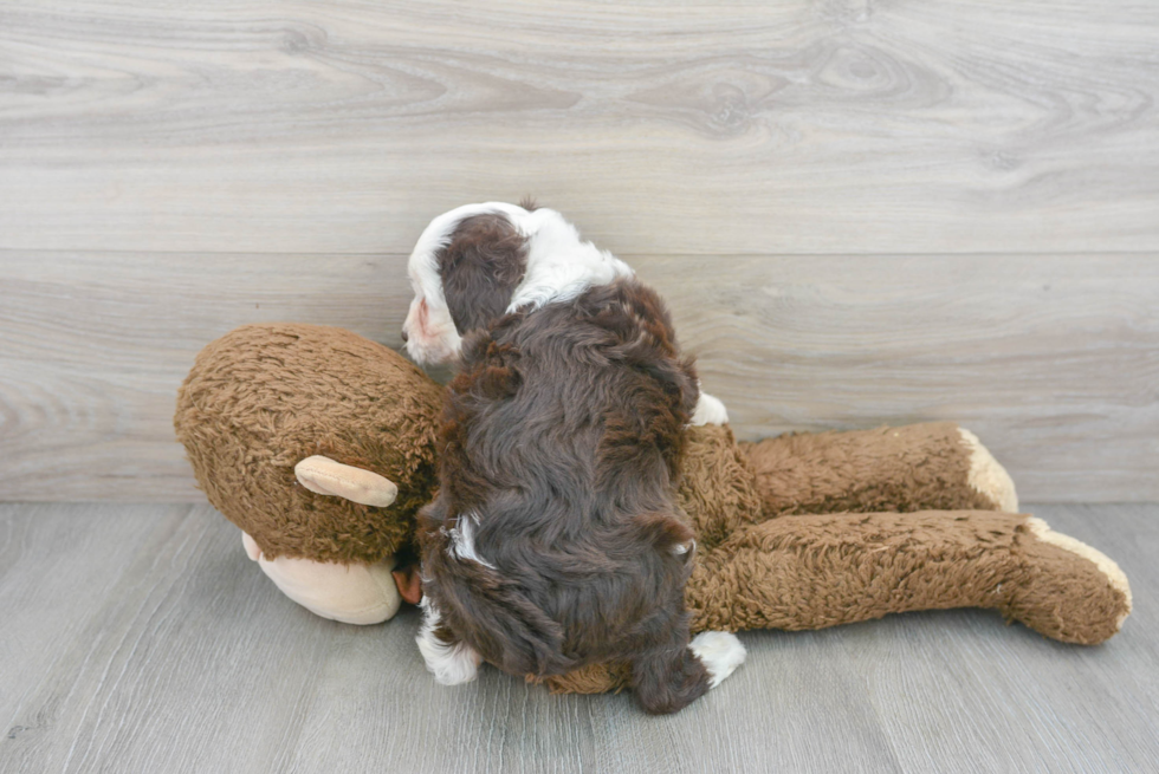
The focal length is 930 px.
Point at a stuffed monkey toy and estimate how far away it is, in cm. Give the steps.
Location: (742, 501)
Edges: (181, 437), (1125, 579)
Size in pixels = √((1125 - 181)² + (579 - 437)²) = 955 px
Physical size ≈ 59.0 cm
Distance from the camera = focal length · physical size / size in pixels = 930 · 59.0 / 955 = 57.5 cm
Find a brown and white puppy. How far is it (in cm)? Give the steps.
Location: (556, 462)
Edges: (506, 207), (648, 710)
Size in pixels = √((648 - 506)² + (710 - 207)²) = 523 px
Physical size ≈ 28.5 cm
Distance from the camera = focal length · physical size / size in pixels = 930 · 28.5 / 523 = 50.7 cm
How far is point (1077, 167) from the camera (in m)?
0.626
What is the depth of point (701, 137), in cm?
61.2
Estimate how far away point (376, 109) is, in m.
0.604
